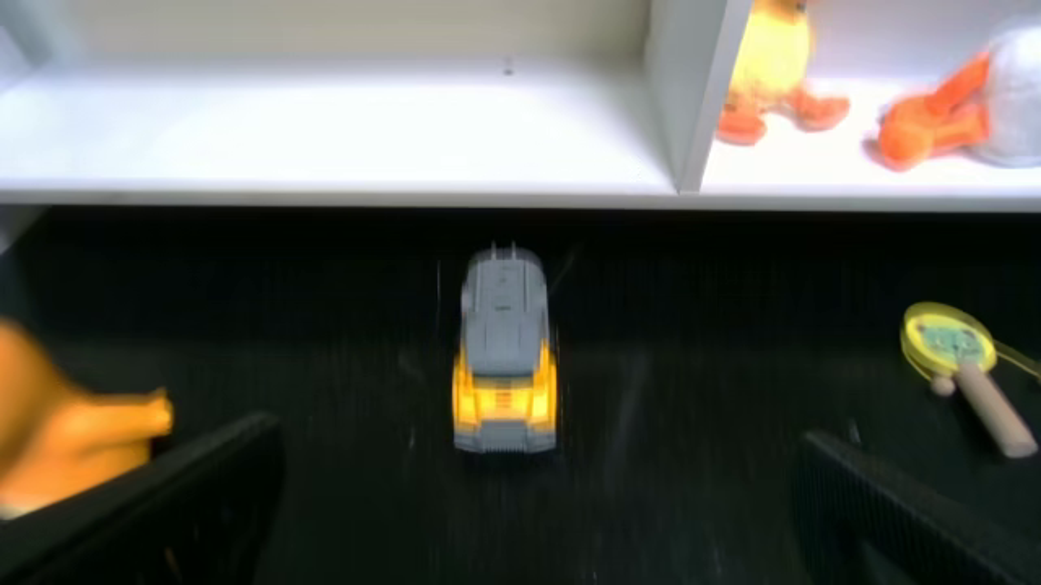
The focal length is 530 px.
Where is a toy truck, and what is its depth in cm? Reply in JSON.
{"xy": [505, 379], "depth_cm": 27.5}
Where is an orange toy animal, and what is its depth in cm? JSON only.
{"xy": [77, 433], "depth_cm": 23.2}
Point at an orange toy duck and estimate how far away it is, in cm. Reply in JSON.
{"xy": [775, 51], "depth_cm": 34.5}
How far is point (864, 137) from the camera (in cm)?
35.6
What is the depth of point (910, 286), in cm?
38.7
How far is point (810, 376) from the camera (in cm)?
33.7
